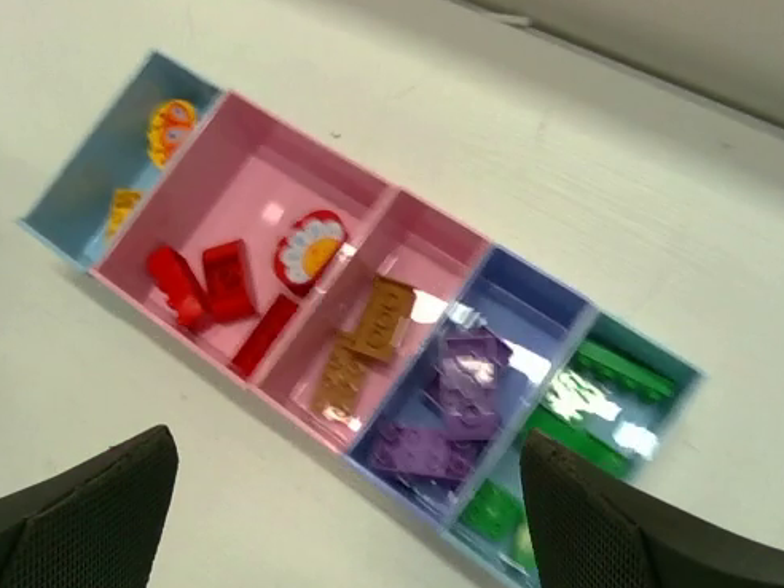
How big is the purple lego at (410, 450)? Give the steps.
Real size ≈ 6.6 cm
Opposite edges: (373, 446), (474, 459)
Size in the image = √((474 − 373)² + (459 − 446)²) = 102 px
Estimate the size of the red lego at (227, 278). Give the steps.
Real size ≈ 5.8 cm
Opposite edges: (221, 246), (236, 319)
Size in the image = √((236 − 221)² + (319 − 246)²) = 75 px
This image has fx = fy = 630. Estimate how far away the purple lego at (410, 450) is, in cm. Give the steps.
Distance from the camera = focal length × real size ÷ size in the image = 630 × 6.6 ÷ 102 = 40.8 cm
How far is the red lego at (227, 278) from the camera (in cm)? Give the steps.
Distance from the camera = focal length × real size ÷ size in the image = 630 × 5.8 ÷ 75 = 48.7 cm
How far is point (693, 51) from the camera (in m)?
0.449
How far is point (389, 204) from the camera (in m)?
0.413
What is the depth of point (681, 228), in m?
0.451
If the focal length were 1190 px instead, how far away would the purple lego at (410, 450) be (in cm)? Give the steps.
Distance from the camera = focal length × real size ÷ size in the image = 1190 × 6.6 ÷ 102 = 77.0 cm
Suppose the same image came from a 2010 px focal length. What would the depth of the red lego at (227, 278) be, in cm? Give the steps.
Distance from the camera = focal length × real size ÷ size in the image = 2010 × 5.8 ÷ 75 = 155.4 cm
